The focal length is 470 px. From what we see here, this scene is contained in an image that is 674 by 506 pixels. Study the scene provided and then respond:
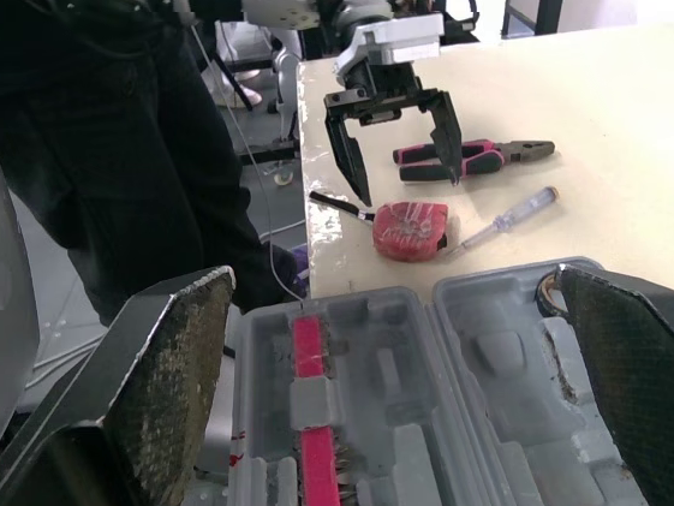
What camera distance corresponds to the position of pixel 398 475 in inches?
9.19

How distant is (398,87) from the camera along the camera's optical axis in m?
0.348

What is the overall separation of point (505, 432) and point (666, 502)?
7.52 inches

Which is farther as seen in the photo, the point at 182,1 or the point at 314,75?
the point at 314,75

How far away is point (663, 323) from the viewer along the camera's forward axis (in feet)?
0.216

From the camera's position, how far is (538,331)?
0.294 meters

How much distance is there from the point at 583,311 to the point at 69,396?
87mm

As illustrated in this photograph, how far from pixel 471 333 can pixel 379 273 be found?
0.305ft

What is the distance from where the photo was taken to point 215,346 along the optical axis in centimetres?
8.9

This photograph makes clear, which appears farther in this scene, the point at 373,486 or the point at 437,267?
the point at 437,267

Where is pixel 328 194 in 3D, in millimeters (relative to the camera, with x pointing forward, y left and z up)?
(449, 8, 56)

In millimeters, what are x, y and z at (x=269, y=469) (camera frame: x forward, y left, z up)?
(238, 34, -109)

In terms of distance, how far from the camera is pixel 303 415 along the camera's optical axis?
0.251 m

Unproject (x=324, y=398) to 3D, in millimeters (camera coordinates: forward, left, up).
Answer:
(256, 7, -79)

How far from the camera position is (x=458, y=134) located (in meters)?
0.370

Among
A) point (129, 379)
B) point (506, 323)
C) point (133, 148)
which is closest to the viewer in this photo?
point (129, 379)

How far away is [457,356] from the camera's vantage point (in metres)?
0.273

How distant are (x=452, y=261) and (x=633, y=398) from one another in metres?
0.296

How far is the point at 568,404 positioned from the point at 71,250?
2.502 feet

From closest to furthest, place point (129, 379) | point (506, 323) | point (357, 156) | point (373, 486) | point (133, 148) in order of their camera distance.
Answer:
1. point (129, 379)
2. point (373, 486)
3. point (506, 323)
4. point (357, 156)
5. point (133, 148)

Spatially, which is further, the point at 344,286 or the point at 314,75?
the point at 314,75

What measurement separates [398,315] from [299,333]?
0.066 m

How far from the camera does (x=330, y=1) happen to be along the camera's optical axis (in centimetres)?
34.1
